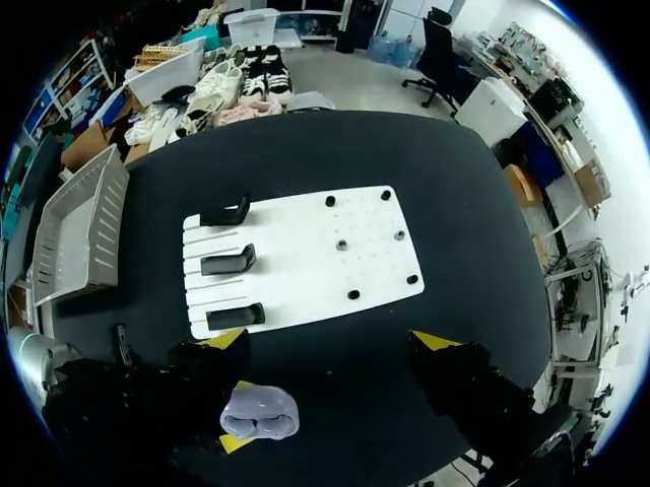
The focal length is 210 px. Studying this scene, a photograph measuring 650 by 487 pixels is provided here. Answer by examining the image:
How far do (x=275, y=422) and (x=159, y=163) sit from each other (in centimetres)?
41.1

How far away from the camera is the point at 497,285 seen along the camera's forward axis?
0.293 metres

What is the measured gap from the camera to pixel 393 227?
0.908 ft

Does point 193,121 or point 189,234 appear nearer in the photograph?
point 189,234

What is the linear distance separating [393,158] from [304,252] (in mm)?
222

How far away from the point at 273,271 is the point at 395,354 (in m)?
0.183

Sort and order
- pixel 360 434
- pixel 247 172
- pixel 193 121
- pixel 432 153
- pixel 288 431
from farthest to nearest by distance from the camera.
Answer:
pixel 193 121 > pixel 432 153 > pixel 247 172 > pixel 360 434 > pixel 288 431

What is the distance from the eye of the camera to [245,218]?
0.251 metres

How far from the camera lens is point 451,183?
1.089 feet

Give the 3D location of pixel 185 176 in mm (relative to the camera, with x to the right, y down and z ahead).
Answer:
(-227, -124, 266)

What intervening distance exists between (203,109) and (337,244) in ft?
2.138

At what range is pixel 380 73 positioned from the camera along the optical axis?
1698 millimetres

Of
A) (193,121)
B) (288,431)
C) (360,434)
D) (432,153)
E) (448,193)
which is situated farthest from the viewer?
(193,121)

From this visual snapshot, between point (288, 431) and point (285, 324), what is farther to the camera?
point (285, 324)

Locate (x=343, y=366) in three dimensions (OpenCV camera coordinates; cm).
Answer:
(1.7, 13.4, 23.1)

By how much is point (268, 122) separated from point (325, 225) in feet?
0.742

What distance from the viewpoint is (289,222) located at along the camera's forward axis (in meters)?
0.258

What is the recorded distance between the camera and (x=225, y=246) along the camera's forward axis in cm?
23.9

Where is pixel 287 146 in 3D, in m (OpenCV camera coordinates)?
(-0.065, -0.169, 0.300)

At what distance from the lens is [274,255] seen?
24.5 centimetres

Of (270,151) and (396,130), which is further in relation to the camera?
(396,130)

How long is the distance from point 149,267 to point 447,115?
8.273 feet

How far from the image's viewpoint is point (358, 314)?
9.82 inches
